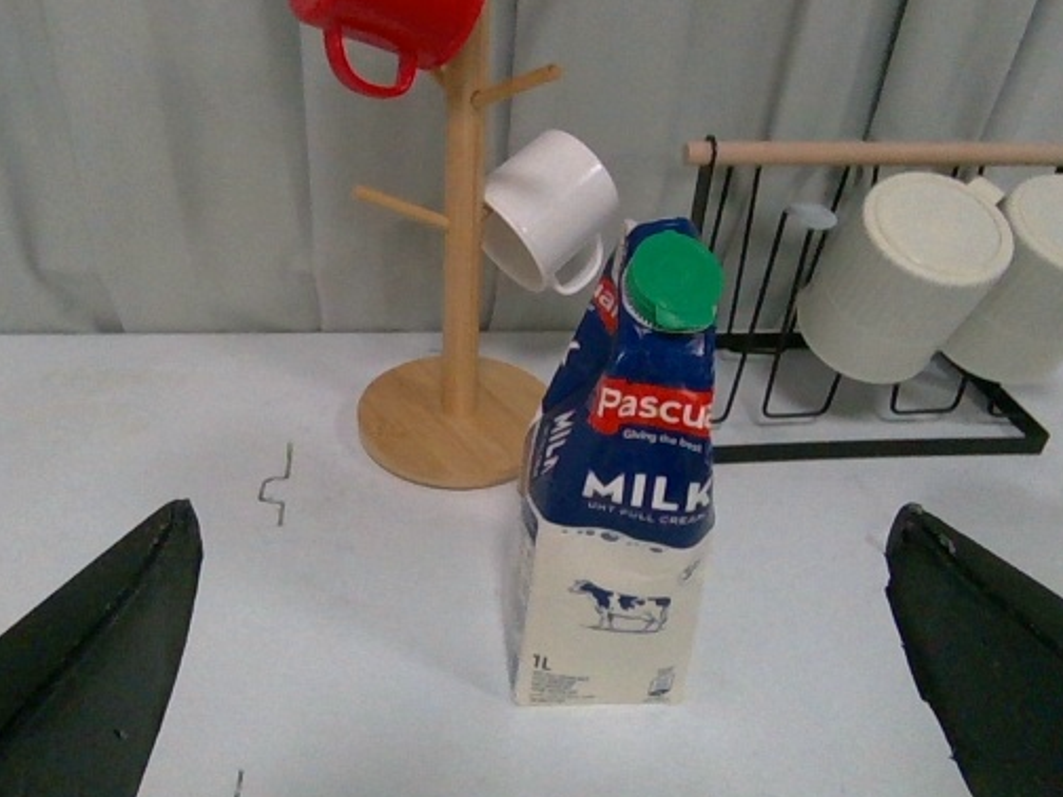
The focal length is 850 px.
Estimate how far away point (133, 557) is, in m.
0.086
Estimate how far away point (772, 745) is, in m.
0.347
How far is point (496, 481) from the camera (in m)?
0.475
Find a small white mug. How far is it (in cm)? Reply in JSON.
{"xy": [907, 266], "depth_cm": 40.7}
